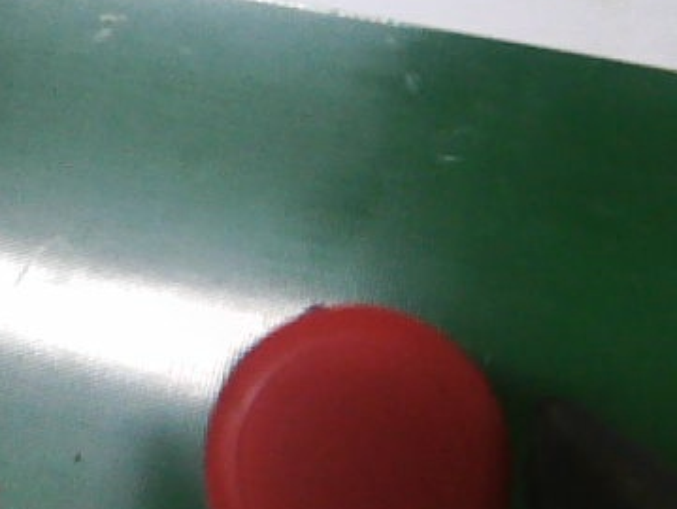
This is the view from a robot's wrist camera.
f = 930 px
Of the two, point [638, 313] and point [368, 0], which is closest to the camera? point [638, 313]
For this image, determine the depth of point [630, 396]. A rough figure will do. Spell it out. nineteen centimetres
Tell me the distance between the camera and point [600, 91]. A rough figure will do. Spell it out. twenty centimetres
Tell me the distance from the viewpoint to point [95, 417]. A rough figure will do. Spell it out. nineteen centimetres
How distant is point [159, 364] from point [638, 313]? A rough figure will do. Spell it out. ten centimetres
If I drew a straight line from point [630, 396] to point [600, 91], how long would it be? A rough figure will do. Spell it out. six centimetres
Check: point [53, 217] nearer than 30 centimetres to camera? yes
